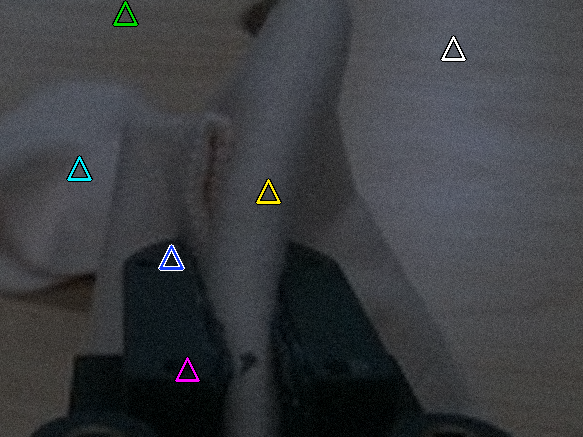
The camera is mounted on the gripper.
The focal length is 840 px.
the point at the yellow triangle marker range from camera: 4 inches.
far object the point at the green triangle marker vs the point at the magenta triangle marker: The point at the green triangle marker.
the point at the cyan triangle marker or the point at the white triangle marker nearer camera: The point at the cyan triangle marker.
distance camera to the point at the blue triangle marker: 4 inches.
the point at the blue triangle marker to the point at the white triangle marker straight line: 12 inches.
